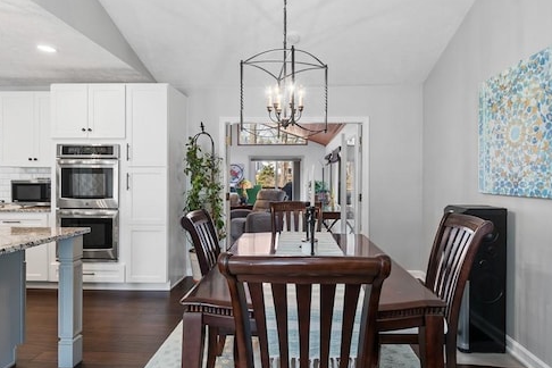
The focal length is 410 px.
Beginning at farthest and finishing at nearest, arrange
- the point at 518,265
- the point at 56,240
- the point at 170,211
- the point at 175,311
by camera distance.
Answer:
the point at 170,211 → the point at 175,311 → the point at 518,265 → the point at 56,240

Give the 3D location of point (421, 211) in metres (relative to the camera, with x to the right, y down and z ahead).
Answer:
(1.72, 0.33, 4.83)

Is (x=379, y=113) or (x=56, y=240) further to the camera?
(x=379, y=113)

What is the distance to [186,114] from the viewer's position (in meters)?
4.97

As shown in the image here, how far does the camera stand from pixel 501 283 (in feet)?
9.29

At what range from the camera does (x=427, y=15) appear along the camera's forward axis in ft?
12.1

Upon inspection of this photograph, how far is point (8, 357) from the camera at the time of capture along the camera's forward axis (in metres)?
2.60

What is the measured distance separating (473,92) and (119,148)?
338cm

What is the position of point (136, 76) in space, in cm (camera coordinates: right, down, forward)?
(-152, -118, 452)

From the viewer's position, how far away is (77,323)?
2657 mm

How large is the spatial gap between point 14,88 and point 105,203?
2.07m

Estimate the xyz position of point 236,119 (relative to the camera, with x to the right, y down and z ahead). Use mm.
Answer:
(-467, -770, 4929)

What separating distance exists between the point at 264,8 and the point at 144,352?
9.65ft

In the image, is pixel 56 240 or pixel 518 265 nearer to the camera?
pixel 56 240

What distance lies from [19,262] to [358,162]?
365 cm

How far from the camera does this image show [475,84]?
3432 millimetres

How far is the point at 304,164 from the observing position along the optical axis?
13.1 m

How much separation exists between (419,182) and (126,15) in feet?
11.7

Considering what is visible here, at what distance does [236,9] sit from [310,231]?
2.33 m

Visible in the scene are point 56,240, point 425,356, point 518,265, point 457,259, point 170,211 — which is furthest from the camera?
point 170,211

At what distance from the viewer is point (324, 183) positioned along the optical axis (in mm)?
10755

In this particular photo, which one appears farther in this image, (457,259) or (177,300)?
(177,300)

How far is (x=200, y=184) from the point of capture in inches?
181
